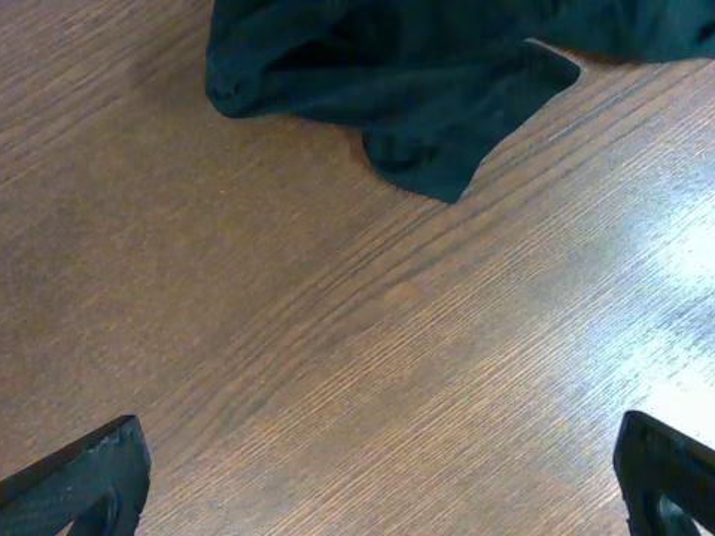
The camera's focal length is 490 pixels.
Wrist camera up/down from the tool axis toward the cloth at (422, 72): up
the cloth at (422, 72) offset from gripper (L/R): 2.0 cm to the right
